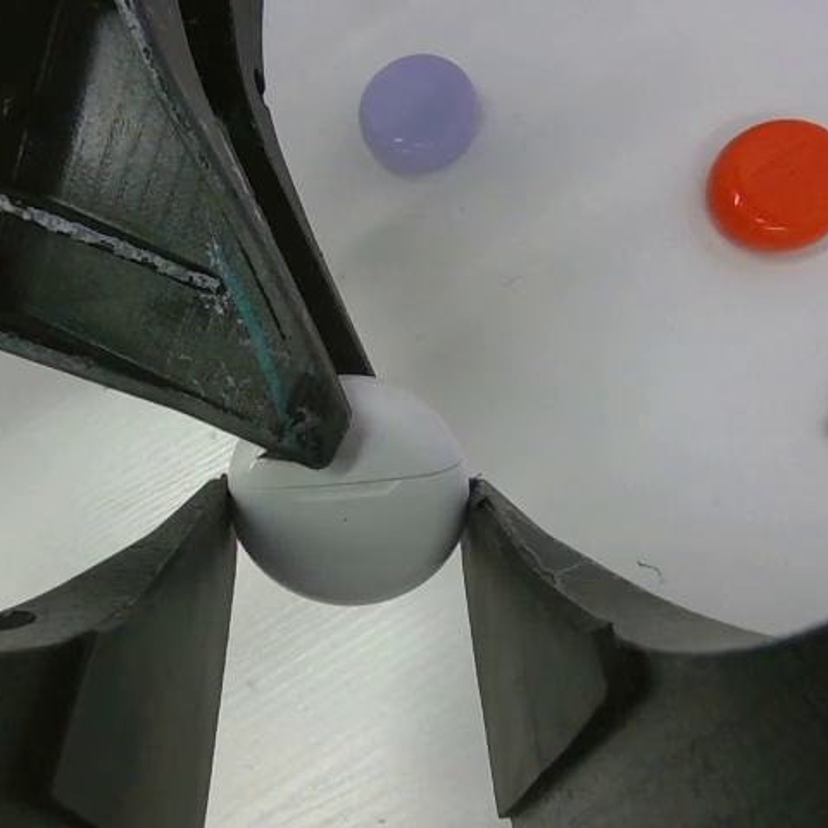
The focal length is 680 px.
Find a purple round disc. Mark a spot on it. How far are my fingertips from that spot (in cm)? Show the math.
Where the fingertips would meet: at (352, 492), depth ≈ 14.9 cm
Purple round disc: at (420, 107), depth ≈ 27.6 cm
Ahead = object depth - fingertip depth = 27.6 - 14.9 = 12.7 cm
Right of the fingertips ≈ 2.6 cm
Down from the fingertips ≈ -14.4 cm
Distance = sqrt(ahead^2 + right^2 + down^2) = sqrt(12.7^2 + 2.6^2 + (-14.4)^2) = 19.4 cm
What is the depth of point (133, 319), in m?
0.118
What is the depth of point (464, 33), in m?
0.294
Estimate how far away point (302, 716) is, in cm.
26.1
